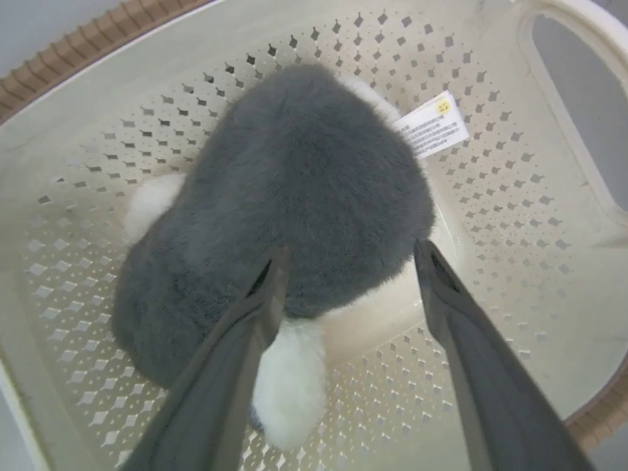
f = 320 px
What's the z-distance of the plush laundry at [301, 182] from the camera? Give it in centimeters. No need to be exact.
Its depth is about 16cm.

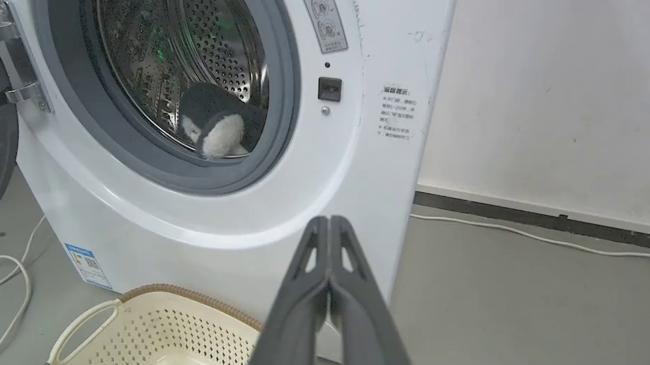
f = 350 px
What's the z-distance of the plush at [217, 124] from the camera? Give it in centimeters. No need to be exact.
Its depth is about 54cm.

